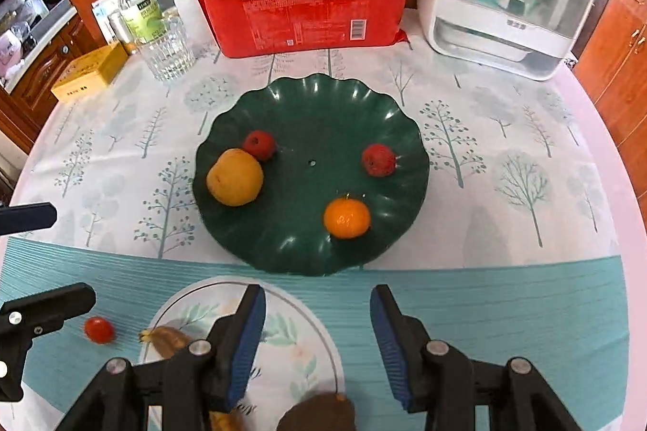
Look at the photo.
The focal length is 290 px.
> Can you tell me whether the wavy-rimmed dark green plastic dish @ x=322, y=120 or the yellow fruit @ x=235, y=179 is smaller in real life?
the yellow fruit
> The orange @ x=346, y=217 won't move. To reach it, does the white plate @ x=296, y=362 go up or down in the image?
up
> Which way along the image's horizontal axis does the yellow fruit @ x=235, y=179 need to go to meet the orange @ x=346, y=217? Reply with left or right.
right
